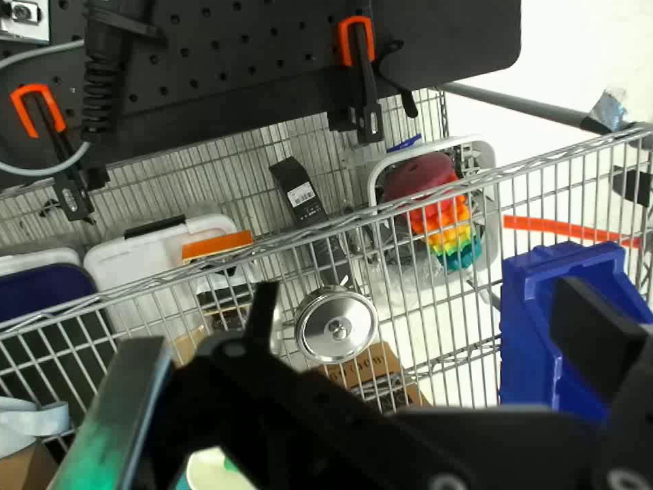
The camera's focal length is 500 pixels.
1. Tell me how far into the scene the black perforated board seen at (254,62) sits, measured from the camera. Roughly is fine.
Looks like 45 centimetres.
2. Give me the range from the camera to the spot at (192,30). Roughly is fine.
That's 42 centimetres.
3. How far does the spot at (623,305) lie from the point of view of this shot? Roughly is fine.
Roughly 60 centimetres.
